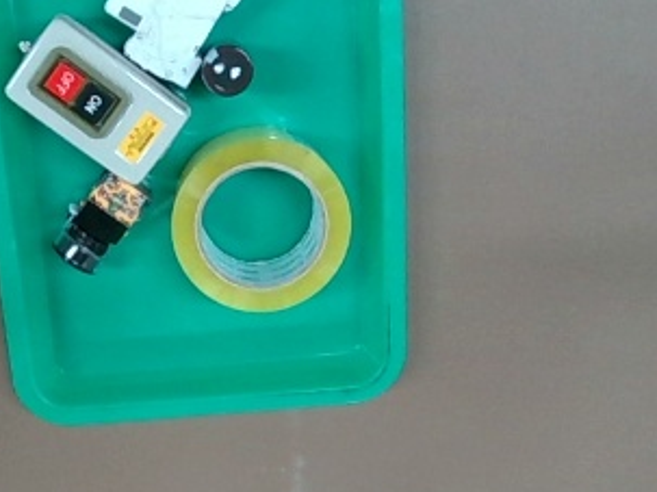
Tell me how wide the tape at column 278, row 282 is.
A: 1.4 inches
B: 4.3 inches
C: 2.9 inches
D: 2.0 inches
B: 4.3 inches
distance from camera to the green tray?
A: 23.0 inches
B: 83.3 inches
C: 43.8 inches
A: 23.0 inches
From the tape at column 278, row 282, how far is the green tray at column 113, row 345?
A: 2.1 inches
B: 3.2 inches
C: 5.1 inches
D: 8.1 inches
C: 5.1 inches
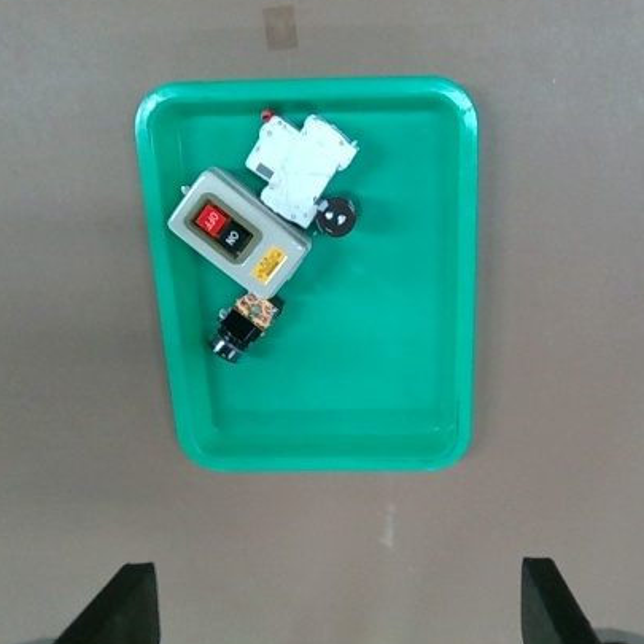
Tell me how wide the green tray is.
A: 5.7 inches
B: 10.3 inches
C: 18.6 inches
B: 10.3 inches
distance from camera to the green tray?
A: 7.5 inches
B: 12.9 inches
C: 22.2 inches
C: 22.2 inches
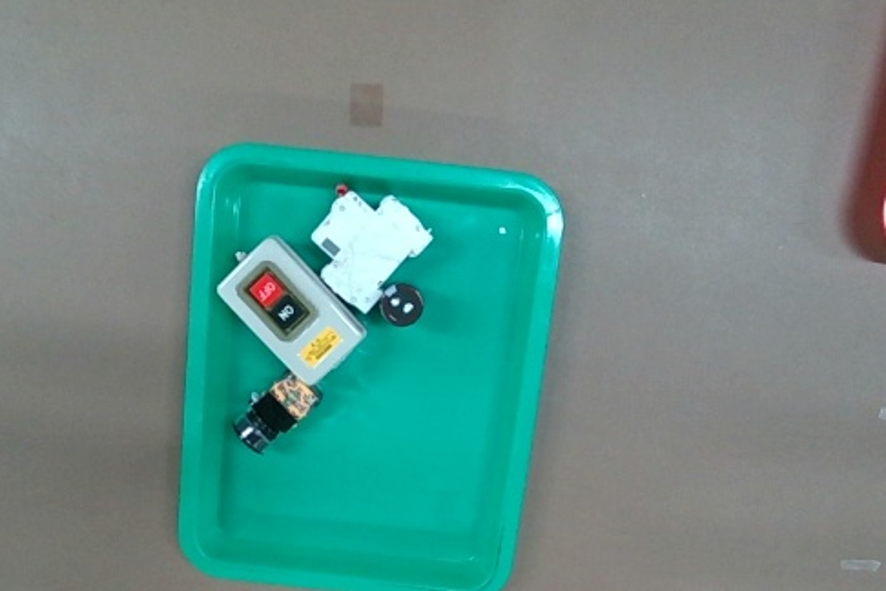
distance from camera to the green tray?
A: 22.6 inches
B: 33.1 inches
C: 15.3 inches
A: 22.6 inches
